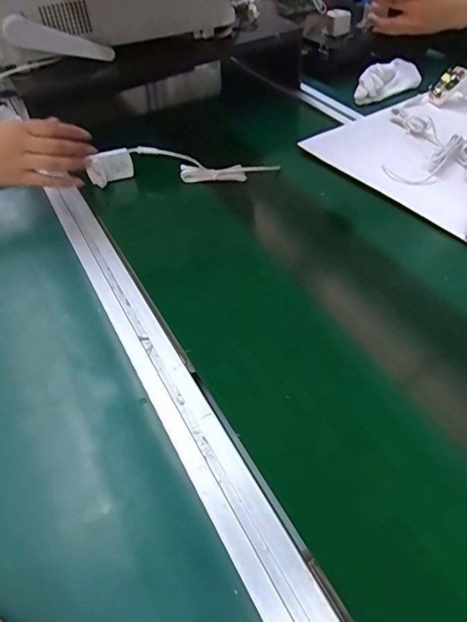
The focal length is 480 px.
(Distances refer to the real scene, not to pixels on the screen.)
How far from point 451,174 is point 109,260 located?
0.44m

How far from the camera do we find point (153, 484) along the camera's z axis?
1.136 feet

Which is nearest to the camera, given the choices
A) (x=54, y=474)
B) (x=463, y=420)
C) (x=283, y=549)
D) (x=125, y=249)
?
(x=283, y=549)

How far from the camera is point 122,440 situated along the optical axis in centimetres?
38.0

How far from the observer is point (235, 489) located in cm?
35.2

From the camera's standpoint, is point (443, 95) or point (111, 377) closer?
point (111, 377)

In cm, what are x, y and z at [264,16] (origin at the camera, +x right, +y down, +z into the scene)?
(6.7, -64.3, 105.4)

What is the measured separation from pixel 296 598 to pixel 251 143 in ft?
2.56

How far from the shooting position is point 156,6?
71.6 centimetres

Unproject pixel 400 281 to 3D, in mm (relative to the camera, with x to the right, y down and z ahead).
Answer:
(328, -58, 947)

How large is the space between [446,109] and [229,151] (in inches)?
14.71

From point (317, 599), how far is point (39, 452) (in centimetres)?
25.1

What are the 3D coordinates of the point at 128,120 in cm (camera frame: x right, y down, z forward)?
(-21.0, -38.0, 96.2)

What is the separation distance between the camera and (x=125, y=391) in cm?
41.0

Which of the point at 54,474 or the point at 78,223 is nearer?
the point at 54,474

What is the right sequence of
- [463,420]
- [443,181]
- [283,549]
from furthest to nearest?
[463,420], [443,181], [283,549]

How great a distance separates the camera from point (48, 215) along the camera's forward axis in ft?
2.14

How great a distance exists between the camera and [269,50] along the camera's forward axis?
80.7cm

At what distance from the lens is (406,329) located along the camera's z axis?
37.53 inches

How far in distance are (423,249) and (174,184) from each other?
0.47 meters

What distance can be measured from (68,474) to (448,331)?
2.487 feet

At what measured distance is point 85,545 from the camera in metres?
0.34

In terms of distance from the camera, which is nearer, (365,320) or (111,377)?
(111,377)
